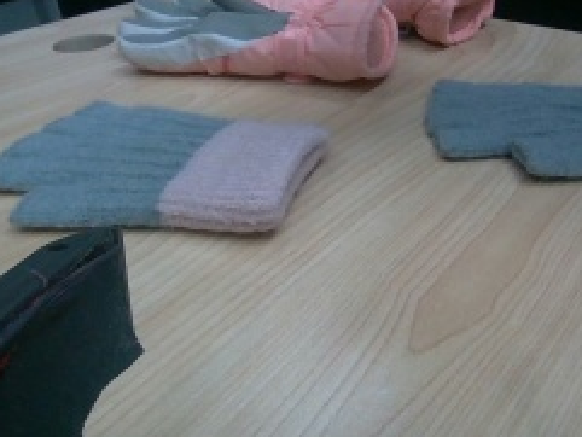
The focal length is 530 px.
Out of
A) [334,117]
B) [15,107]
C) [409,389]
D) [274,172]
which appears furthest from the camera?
[15,107]

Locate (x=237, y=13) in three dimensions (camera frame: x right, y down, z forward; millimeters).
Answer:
(-36, -143, 371)

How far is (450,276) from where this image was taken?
0.190 meters

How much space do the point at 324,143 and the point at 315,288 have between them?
0.091 metres

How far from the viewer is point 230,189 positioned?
0.728 ft

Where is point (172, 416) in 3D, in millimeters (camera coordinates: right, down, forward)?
(-33, 56, 150)

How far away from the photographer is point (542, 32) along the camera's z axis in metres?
0.421

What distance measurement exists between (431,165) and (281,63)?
0.136 metres

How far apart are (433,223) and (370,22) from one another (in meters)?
0.161

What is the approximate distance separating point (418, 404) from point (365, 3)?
0.261 meters

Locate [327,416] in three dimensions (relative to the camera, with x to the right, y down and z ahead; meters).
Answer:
(0.010, 0.056, 0.146)

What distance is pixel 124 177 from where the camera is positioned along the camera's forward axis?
246 mm

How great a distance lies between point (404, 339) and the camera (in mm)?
167

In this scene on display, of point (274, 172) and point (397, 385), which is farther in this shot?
point (274, 172)

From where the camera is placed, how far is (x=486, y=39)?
41.2 centimetres

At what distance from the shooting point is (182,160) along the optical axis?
0.253 m

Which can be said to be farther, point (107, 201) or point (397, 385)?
point (107, 201)

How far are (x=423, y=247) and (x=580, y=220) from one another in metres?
0.070

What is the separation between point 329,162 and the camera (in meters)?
0.264

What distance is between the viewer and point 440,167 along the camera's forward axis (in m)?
0.254

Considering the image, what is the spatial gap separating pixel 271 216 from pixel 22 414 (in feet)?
0.495

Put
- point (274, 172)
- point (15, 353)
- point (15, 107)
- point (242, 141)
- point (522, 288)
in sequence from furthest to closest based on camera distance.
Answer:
point (15, 107) → point (242, 141) → point (274, 172) → point (522, 288) → point (15, 353)
